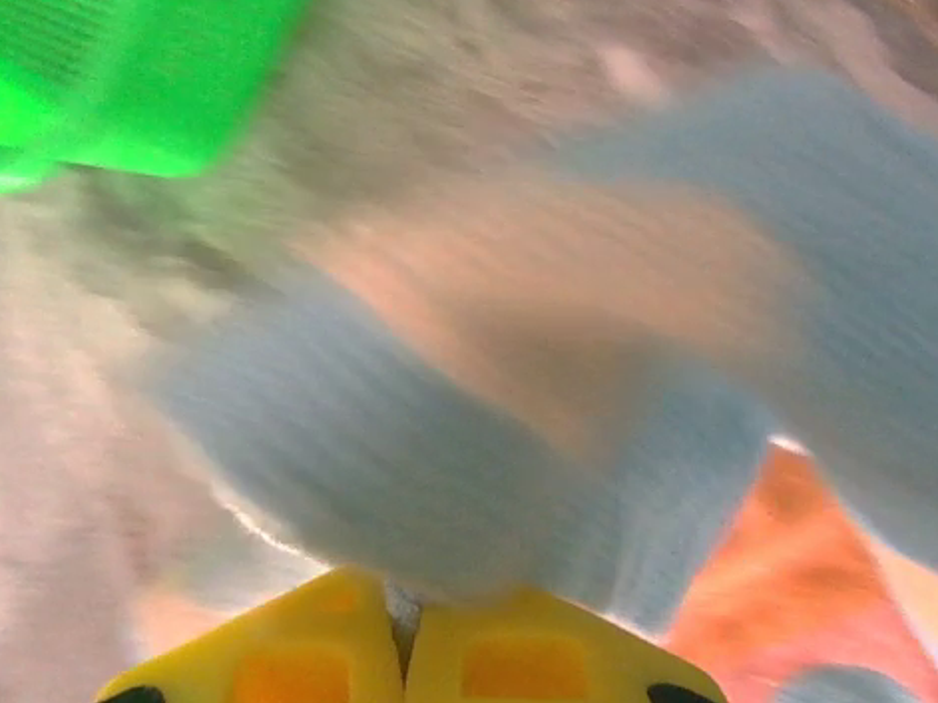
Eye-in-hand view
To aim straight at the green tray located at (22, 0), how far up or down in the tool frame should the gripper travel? 4.2cm up in the wrist view.
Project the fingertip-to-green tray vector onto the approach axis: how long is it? 39.4cm from the fingertips.
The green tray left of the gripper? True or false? True.
